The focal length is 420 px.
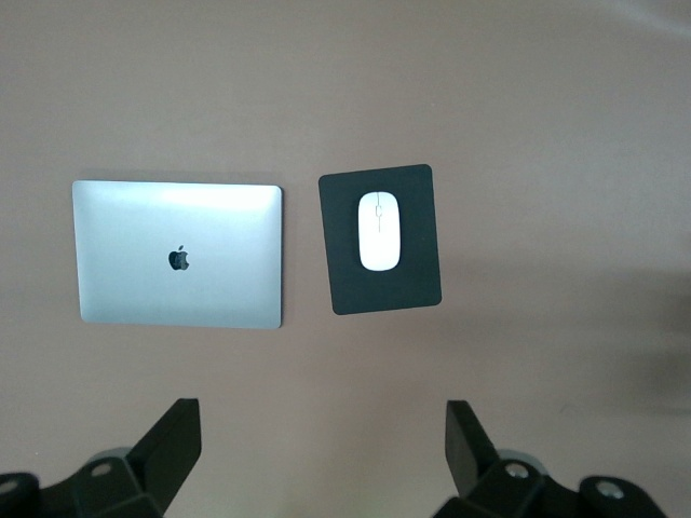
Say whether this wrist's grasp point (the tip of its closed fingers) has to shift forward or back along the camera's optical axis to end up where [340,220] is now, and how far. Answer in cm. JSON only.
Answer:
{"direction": "forward", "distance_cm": 44.6}

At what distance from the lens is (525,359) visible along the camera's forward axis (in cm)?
63.8

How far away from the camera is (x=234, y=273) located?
61.6 centimetres

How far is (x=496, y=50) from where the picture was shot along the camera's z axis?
1.890ft

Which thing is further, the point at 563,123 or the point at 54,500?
the point at 563,123

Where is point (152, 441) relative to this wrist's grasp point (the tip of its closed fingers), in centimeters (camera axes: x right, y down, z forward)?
(-4.6, -1.1, -4.6)

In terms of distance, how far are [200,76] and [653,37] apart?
630 mm

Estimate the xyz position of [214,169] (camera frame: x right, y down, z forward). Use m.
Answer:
(-0.194, -0.135, 0.601)

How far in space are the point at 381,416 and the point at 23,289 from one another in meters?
0.580

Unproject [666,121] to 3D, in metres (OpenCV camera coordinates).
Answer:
(0.450, -0.202, 0.588)

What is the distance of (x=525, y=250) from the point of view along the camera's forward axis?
615 mm

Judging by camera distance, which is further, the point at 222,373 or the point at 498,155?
the point at 222,373

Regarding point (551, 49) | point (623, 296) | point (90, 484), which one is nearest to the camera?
point (90, 484)

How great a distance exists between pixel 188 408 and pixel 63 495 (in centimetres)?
4.4

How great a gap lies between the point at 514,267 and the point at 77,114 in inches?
26.36

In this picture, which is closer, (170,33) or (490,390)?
(170,33)

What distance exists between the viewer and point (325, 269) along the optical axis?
0.621m

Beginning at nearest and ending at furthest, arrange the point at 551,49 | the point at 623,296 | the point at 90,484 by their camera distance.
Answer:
the point at 90,484 < the point at 551,49 < the point at 623,296

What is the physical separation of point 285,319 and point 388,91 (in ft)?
1.190

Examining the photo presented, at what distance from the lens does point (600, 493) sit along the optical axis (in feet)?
0.311

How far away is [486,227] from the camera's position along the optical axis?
61.0cm

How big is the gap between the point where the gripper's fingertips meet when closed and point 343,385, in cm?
49.8

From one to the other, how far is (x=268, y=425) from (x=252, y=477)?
0.094 m

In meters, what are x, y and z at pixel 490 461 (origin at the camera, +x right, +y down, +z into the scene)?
(0.039, 0.055, 0.115)

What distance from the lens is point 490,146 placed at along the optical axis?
594 millimetres

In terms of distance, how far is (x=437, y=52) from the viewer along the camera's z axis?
1.893 feet

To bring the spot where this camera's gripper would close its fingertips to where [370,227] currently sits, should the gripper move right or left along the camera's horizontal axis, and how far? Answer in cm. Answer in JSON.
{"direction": "right", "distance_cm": 4.1}
